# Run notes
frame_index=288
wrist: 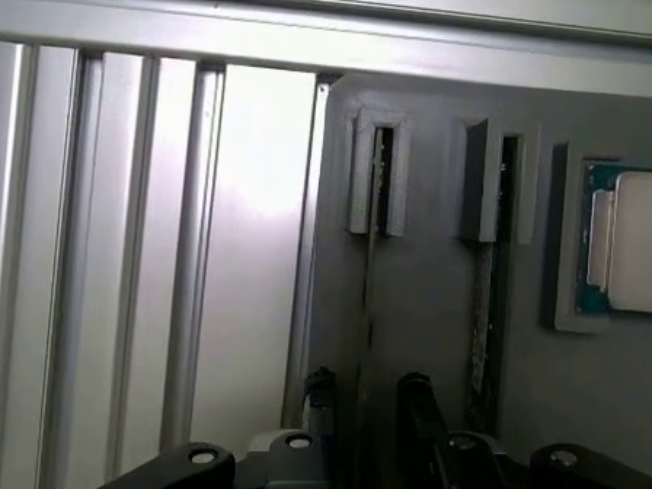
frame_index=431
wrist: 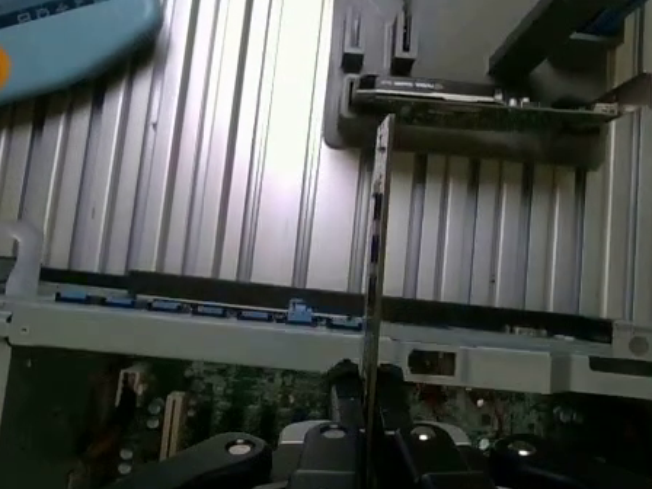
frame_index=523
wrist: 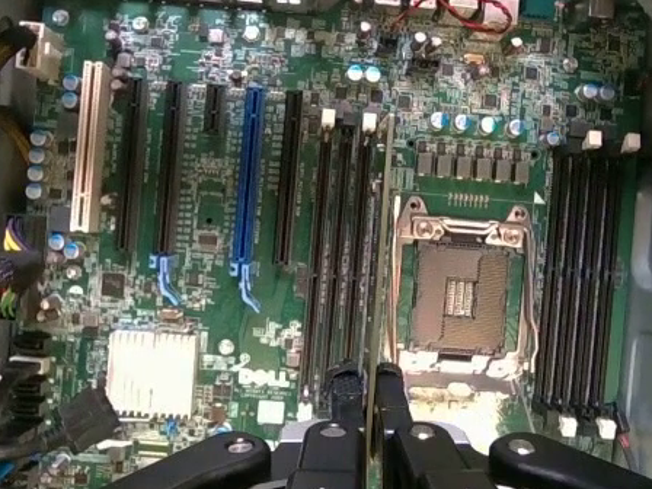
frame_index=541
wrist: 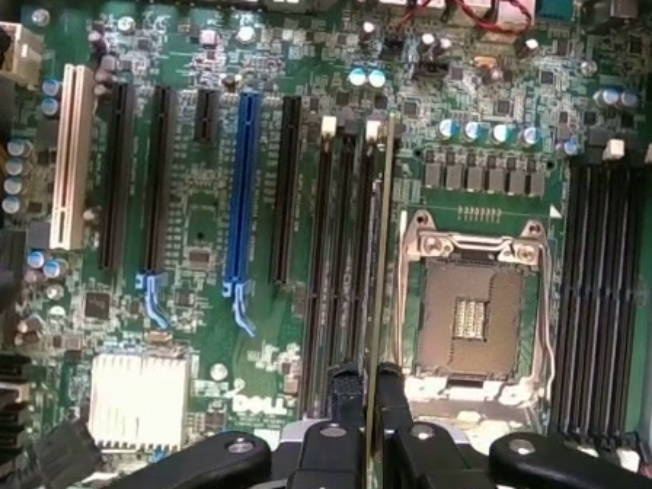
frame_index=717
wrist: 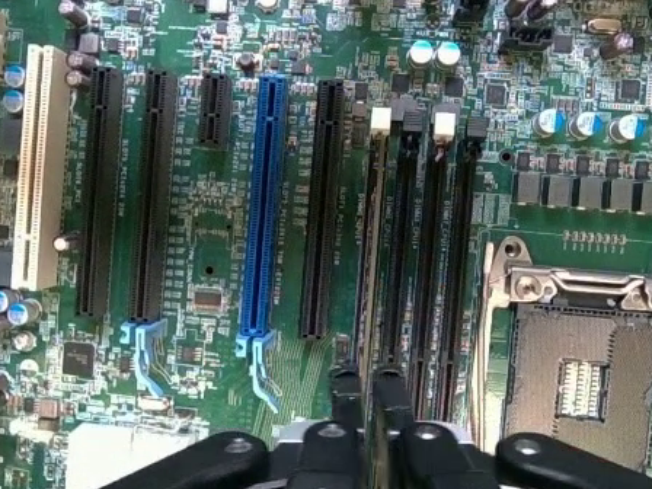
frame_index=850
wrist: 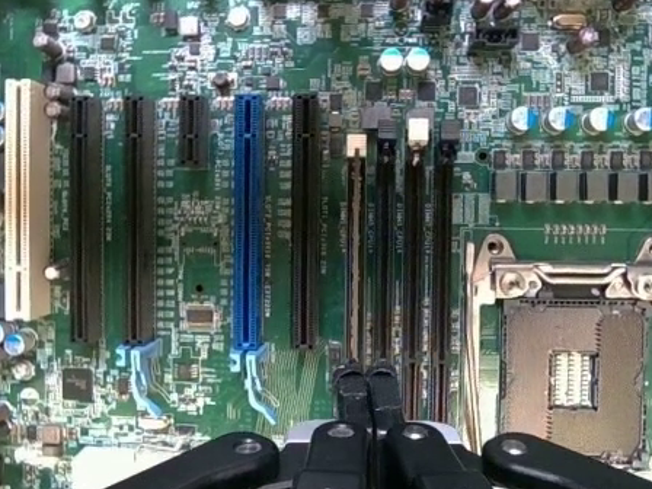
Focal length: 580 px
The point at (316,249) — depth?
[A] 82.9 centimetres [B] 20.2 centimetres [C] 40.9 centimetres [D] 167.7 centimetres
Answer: [B] 20.2 centimetres
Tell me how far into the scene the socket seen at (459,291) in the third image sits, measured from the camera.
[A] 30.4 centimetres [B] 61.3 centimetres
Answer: [A] 30.4 centimetres
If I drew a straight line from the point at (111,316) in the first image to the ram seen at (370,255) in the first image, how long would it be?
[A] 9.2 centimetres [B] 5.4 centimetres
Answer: [A] 9.2 centimetres
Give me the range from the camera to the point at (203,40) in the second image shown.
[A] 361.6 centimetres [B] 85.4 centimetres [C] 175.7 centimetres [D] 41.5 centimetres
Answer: [D] 41.5 centimetres
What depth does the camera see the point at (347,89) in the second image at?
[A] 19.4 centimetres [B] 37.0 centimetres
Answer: [B] 37.0 centimetres
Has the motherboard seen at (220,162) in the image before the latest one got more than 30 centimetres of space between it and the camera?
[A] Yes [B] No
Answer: [B] No
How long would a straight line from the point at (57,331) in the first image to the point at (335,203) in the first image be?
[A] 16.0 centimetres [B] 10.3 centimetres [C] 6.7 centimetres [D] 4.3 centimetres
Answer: [B] 10.3 centimetres
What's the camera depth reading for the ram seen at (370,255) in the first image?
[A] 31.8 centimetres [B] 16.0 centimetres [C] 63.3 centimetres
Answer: [B] 16.0 centimetres
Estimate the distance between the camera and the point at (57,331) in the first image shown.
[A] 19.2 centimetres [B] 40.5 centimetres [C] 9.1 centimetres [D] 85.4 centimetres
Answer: [A] 19.2 centimetres
